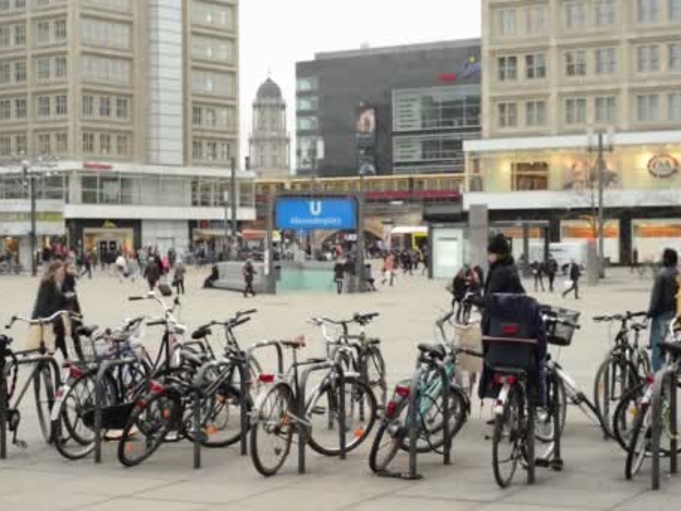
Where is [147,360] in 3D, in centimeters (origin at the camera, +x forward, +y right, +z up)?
(1313, -191, -104)

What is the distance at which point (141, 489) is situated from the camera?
1052cm

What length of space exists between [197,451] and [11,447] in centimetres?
225

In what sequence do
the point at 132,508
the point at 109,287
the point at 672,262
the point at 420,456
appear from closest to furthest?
the point at 132,508, the point at 420,456, the point at 672,262, the point at 109,287

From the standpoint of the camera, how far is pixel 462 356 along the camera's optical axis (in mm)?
13397

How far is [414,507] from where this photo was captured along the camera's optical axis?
971cm

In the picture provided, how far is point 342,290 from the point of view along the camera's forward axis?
50723mm

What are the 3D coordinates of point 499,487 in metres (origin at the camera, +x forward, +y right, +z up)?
(10.37, 1.25, -1.82)

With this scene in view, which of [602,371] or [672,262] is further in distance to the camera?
[672,262]

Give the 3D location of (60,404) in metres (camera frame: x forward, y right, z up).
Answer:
(11.80, -2.48, -1.32)

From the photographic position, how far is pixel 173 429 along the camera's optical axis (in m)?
11.9

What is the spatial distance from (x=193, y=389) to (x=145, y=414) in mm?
537

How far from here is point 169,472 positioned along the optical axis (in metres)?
11.3

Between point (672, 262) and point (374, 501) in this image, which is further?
point (672, 262)

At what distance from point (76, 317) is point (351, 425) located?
4.09 meters

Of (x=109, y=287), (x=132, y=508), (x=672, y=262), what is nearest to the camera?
(x=132, y=508)

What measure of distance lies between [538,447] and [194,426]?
308 centimetres

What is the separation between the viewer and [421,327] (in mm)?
29461

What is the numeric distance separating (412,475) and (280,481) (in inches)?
42.6

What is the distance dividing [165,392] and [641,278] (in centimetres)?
5304

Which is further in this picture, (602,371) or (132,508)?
(602,371)

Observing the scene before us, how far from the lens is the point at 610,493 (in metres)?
10.1

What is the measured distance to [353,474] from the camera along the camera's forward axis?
11.1 m
